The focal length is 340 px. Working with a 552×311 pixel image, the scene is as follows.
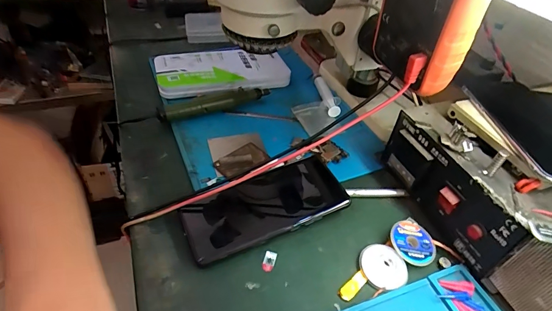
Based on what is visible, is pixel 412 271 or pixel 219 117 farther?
pixel 219 117

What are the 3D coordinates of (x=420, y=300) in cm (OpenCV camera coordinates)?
(12.6, 12.6, 29.7)

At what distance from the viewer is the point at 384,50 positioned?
0.323 meters

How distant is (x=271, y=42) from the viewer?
367 millimetres

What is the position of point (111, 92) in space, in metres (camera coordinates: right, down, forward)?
(-0.419, -0.160, 0.865)

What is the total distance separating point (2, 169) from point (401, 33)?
33.5 cm

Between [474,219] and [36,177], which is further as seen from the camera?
[474,219]

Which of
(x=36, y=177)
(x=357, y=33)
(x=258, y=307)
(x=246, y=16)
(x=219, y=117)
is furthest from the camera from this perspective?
(x=219, y=117)

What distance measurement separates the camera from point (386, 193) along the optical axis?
38.2cm

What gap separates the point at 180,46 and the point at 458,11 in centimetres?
49.7

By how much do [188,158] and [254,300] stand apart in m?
0.188

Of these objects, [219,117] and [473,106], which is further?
[219,117]

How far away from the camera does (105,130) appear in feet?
3.793

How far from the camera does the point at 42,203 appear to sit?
230 millimetres

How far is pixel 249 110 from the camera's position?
48.5 cm

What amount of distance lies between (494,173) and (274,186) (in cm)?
31.9

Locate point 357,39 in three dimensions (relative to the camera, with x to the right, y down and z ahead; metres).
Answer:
(0.097, -0.138, 0.404)

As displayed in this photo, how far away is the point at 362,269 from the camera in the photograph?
31.4 cm

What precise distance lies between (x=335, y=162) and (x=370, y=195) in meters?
0.060

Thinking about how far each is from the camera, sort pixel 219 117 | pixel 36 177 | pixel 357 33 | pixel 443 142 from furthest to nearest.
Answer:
1. pixel 219 117
2. pixel 357 33
3. pixel 443 142
4. pixel 36 177

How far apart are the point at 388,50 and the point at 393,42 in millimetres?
12

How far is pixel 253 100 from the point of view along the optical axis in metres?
0.486

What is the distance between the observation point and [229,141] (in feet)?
1.416
